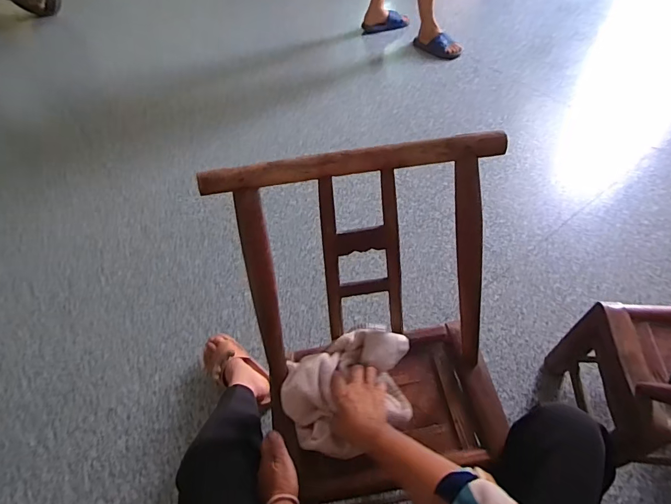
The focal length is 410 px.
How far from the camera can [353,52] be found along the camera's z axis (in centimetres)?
208.7

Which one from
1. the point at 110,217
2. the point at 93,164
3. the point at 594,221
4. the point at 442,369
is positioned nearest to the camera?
the point at 442,369

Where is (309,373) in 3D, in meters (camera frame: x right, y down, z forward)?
(-0.040, 0.195, 0.663)

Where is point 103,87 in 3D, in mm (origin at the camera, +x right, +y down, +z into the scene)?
(-1132, -809, 2077)

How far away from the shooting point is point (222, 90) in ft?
6.505

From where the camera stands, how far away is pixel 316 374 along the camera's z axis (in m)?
0.663

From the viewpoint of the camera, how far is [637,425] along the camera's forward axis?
639 millimetres

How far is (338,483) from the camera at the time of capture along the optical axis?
588mm

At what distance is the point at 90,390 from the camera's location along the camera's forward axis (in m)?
1.083

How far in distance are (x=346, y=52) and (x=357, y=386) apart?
191.5cm

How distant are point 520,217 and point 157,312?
3.755 feet

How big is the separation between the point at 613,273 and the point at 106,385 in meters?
1.423

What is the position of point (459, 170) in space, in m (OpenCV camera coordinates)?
(0.171, -0.112, 0.555)

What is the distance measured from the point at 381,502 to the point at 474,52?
1.946 m

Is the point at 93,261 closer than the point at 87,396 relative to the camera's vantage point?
No

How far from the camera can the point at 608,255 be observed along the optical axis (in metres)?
1.172

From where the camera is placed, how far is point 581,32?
1.970 meters

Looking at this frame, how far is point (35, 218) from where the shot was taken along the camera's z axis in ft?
4.965

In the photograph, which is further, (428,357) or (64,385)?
(64,385)

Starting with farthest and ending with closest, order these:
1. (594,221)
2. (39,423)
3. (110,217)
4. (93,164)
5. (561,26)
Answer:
(561,26), (93,164), (110,217), (594,221), (39,423)

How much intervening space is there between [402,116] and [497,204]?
0.606 meters

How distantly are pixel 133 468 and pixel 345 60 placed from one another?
73.68 inches

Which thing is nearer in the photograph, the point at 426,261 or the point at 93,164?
the point at 426,261
